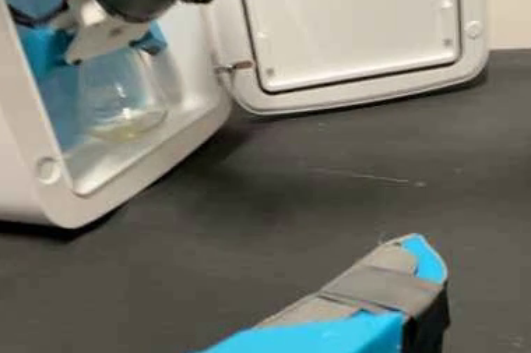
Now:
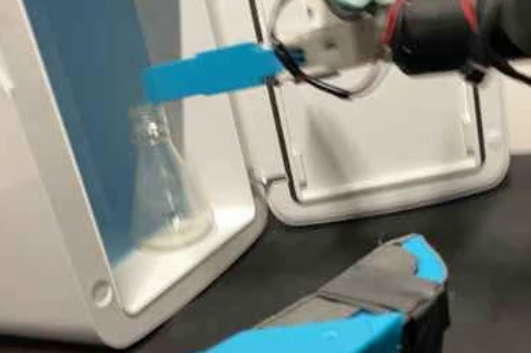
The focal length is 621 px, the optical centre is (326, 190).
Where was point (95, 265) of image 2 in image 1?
[39, 140]
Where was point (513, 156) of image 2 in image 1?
[492, 51]
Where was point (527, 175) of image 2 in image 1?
[506, 71]
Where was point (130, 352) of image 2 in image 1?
[82, 233]
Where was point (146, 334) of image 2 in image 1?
[98, 216]
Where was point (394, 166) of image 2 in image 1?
[367, 56]
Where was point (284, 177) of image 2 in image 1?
[250, 63]
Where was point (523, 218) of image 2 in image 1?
[498, 111]
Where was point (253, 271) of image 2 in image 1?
[215, 160]
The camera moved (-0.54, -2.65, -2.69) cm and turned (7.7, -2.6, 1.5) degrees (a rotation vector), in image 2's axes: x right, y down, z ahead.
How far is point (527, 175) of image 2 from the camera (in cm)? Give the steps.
Match in image 1: (506, 71)
Lens distortion: small
Corrected for the turn = (506, 71) rotated by (-7.7, 2.6, -1.5) degrees = (532, 150)
Shift in y = 150 − 175 = -25 px
Pixels from centre = 150 − 190 = -40 px
Depth = (focal length × move down − pixels from centre × move ahead) / shift = (621 × (-2.65) − (-40) × (-2.69)) / (-25) = (-1645.65 − 107.6) / (-25) = -1753.25 / (-25) = 70.1 cm
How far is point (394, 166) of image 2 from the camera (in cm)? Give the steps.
Match in image 1: (367, 56)
Lens distortion: small
Corrected for the turn = (367, 56) rotated by (-7.7, 2.6, -1.5) degrees = (392, 140)
Shift in y = 140 − 166 = -26 px
Pixels from centre = 140 − 190 = -50 px
Depth = (focal length × move down − pixels from centre × move ahead) / shift = (621 × (-2.65) − (-50) × (-2.69)) / (-26) = (-1645.65 − 134.5) / (-26) = -1780.15 / (-26) = 68.5 cm
